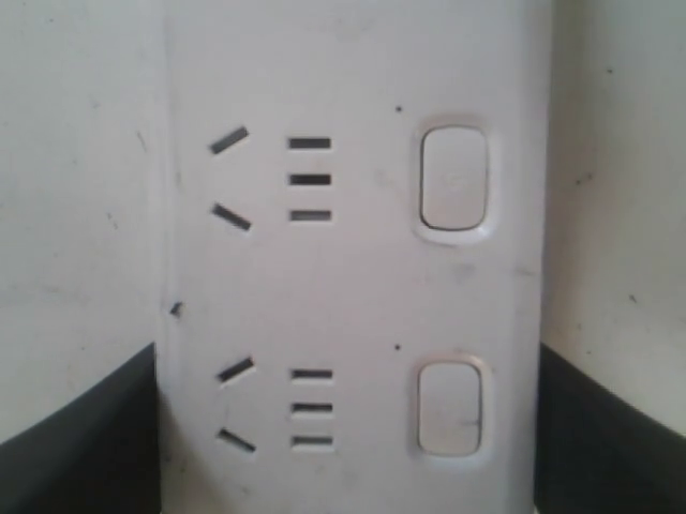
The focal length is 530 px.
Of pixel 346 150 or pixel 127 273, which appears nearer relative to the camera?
pixel 346 150

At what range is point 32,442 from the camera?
0.076 m

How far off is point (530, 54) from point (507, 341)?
0.047 m

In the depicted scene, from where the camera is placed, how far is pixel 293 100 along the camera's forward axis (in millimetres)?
87

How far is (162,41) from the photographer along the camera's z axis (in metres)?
0.088

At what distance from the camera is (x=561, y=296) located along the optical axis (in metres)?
0.119

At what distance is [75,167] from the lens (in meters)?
0.124

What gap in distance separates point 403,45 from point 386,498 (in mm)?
77

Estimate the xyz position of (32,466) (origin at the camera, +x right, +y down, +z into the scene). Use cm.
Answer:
(-4.1, 3.1, 7.1)

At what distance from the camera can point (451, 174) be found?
8.6cm

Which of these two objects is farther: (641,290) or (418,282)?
(641,290)

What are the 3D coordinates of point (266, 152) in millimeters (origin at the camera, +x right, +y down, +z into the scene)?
(-12, -13, 88)

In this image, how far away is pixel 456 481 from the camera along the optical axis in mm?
92

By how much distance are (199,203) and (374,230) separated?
3.0 cm

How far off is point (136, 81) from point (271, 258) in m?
0.062

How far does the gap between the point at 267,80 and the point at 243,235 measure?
26mm

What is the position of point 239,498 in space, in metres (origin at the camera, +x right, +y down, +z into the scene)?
(-0.018, 0.047, 0.094)

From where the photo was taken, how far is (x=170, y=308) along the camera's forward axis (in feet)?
0.300

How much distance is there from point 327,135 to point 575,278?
68mm

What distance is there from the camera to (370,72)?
0.086 metres

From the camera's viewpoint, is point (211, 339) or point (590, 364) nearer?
point (211, 339)
